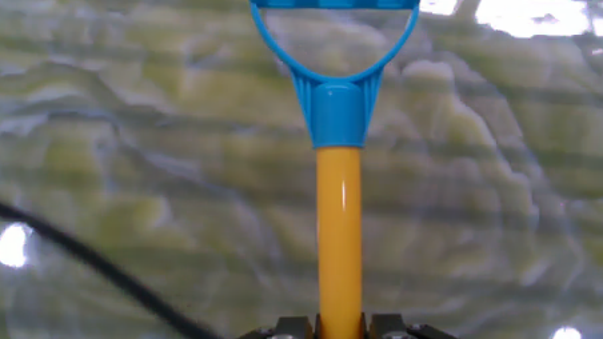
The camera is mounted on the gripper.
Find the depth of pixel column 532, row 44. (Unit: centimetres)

Approx. 36.9 centimeters

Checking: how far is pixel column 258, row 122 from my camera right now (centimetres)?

Approx. 36.7 centimeters

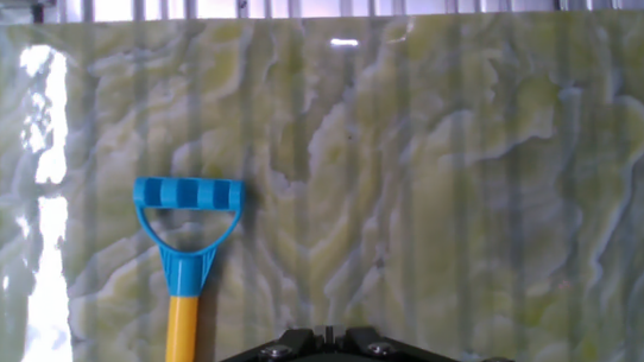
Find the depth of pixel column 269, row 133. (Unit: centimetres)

Approx. 40.7 centimeters

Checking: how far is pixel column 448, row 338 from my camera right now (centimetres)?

Approx. 39.1 centimeters

